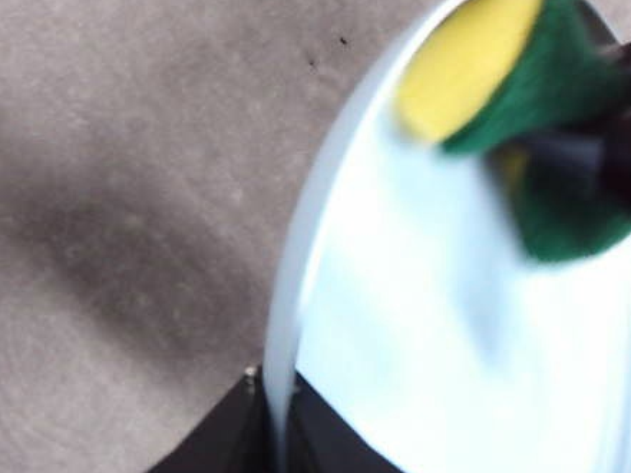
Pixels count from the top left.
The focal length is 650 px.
Q1. How far does the camera sit from point x=321, y=321 (millimetres)? Roughly is fine. Reply in plain English.
A1. Around 144 millimeters.

Q2. The plate at x=476, y=387 vs point x=344, y=78: is the first one farther from the camera?
A2. Nope

Q3. From where this photo was taken, how far away is point x=440, y=244 (millimetres)? Roughly is fine. Reply in plain English.
A3. I'd estimate 171 millimeters.

Q4. Work out which of point x=509, y=380 and point x=158, y=152 is closer to the camera. Reply in plain English.
A4. That would be point x=509, y=380.

Q5. What's the distance from my viewpoint to point x=98, y=257 (millimetres)? Roughly is fine. Reply in plain English.
A5. Point x=98, y=257 sits about 273 millimeters away.

Q6. How far from the camera would you say point x=13, y=371 is (millimetres)? Roughly is fine. Reply in plain English.
A6. The depth is 251 millimeters.

